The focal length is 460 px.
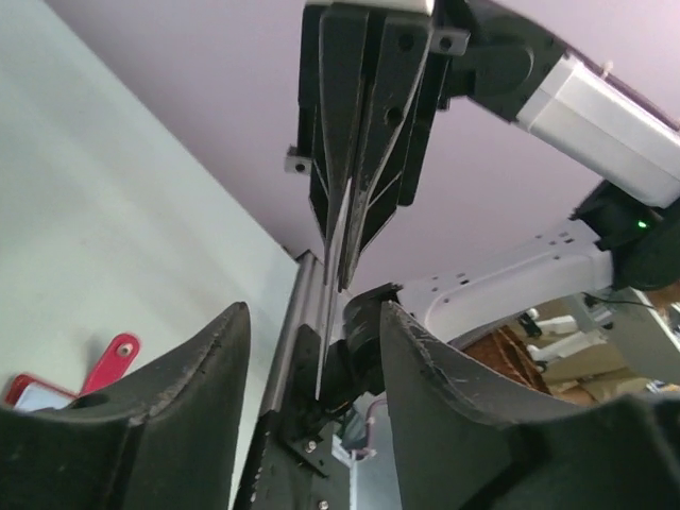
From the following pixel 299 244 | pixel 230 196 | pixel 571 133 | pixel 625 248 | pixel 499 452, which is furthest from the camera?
pixel 299 244

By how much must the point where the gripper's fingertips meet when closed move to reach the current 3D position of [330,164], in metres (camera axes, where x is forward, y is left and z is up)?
(0.061, -0.004, 0.060)

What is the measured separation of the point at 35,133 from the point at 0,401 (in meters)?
0.270

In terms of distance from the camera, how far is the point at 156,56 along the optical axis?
0.658m

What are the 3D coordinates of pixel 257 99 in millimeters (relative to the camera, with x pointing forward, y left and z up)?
(685, 125, 235)

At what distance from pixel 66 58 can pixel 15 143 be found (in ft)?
0.697

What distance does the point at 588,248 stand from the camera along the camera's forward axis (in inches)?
16.78

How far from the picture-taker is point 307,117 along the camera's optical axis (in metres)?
0.251

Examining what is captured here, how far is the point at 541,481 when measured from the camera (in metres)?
0.050

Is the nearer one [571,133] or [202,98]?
[571,133]

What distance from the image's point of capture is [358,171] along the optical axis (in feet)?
0.690

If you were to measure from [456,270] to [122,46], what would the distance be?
57.2cm

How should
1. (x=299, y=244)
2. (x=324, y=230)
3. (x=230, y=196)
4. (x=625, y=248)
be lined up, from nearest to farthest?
(x=324, y=230), (x=625, y=248), (x=230, y=196), (x=299, y=244)

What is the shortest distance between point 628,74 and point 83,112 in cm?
67.4

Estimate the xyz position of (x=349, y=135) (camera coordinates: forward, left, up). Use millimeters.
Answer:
(211, -4, 55)

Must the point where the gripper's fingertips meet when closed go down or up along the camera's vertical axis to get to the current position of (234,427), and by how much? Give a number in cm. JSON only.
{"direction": "down", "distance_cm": 2.6}

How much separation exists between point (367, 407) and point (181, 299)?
0.296 metres

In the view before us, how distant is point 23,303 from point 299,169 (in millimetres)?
215

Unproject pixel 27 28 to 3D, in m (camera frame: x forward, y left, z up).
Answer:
(0.505, 0.361, 0.262)

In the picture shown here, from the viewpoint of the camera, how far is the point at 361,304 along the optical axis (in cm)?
47.8

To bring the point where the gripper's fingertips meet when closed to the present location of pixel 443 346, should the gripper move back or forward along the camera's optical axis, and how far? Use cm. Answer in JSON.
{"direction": "back", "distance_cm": 4.5}

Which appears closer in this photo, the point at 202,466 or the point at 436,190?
the point at 202,466

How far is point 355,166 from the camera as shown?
213mm

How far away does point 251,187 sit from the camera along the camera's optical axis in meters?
0.745

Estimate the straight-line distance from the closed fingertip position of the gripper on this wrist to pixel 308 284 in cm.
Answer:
55.5

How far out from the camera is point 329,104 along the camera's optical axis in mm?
212
